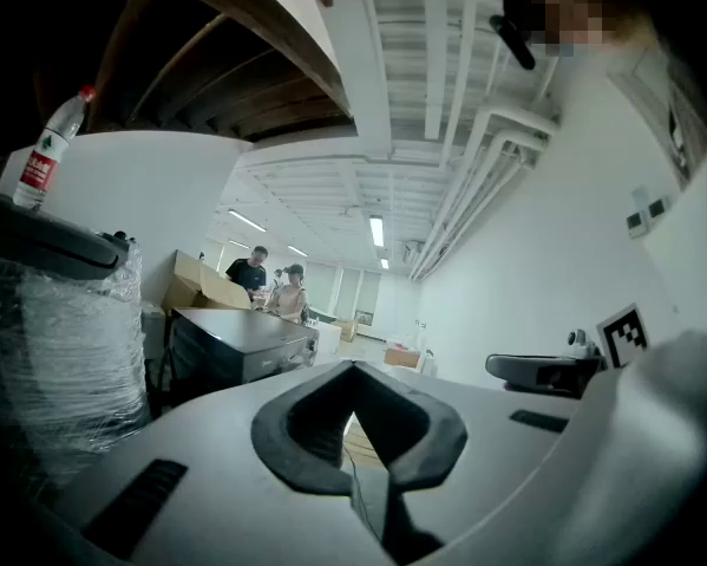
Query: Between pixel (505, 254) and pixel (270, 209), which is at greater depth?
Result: pixel (270, 209)
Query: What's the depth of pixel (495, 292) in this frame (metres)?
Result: 1.42
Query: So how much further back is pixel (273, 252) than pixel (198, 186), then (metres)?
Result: 4.78
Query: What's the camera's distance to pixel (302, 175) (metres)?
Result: 2.20
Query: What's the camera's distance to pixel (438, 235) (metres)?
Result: 2.62
